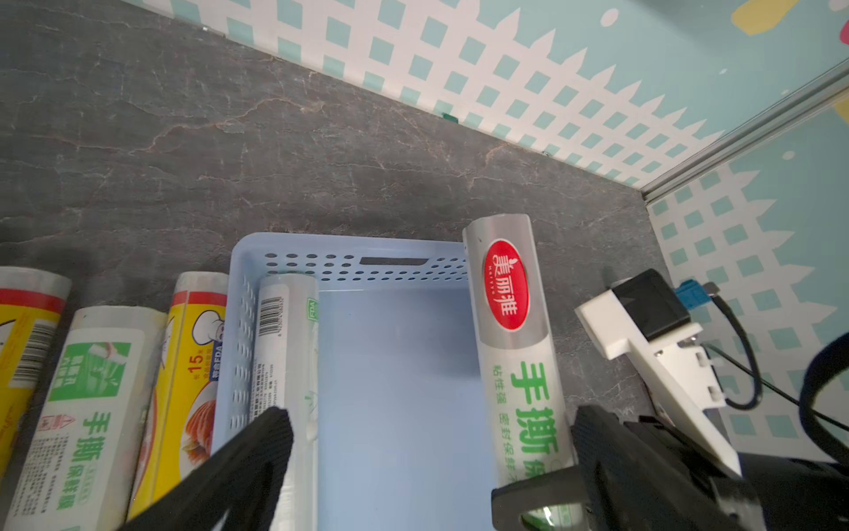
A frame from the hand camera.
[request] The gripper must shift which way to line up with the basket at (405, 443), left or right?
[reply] left
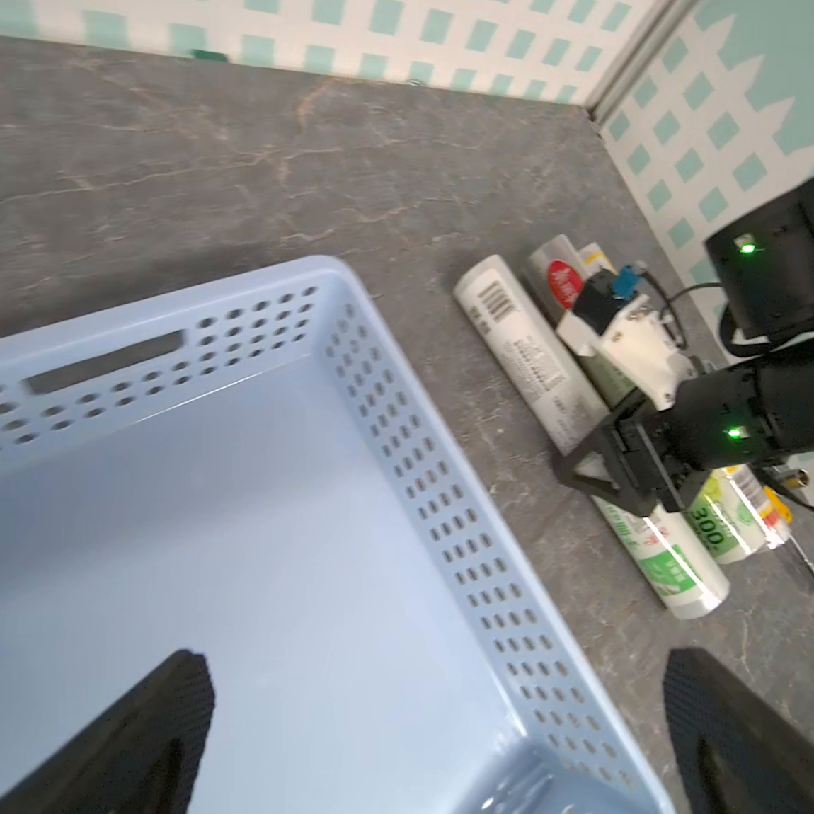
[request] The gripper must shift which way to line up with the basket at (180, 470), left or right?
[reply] left
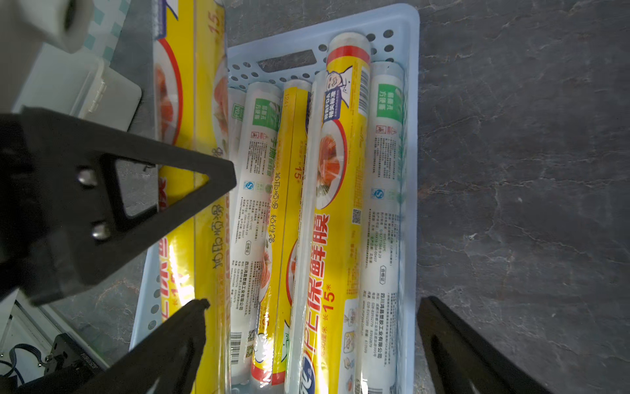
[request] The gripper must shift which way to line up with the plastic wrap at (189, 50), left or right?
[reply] left
